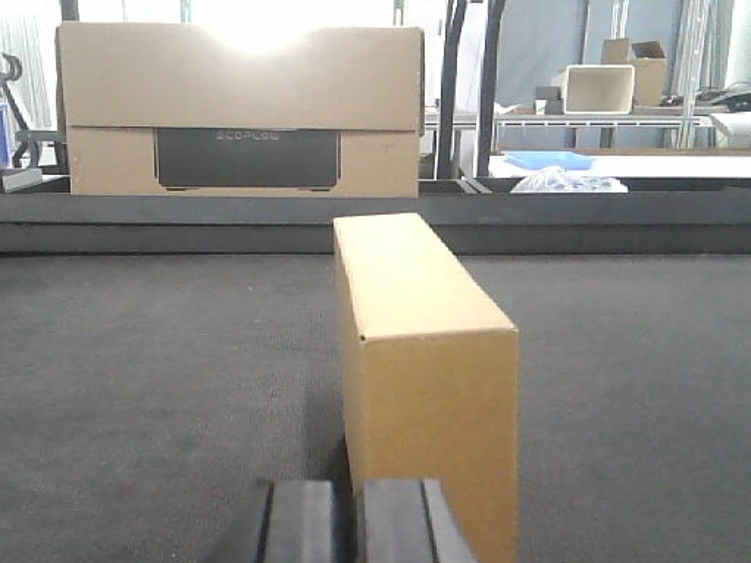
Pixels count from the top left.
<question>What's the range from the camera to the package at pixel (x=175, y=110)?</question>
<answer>97.6 centimeters</answer>
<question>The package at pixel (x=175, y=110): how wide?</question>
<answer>18.8 centimeters</answer>
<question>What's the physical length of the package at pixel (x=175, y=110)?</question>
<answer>47.6 centimeters</answer>
